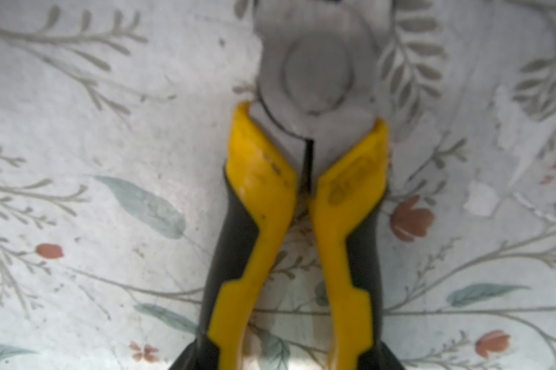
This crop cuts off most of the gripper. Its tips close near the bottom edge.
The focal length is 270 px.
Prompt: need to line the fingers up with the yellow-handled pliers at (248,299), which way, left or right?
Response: left

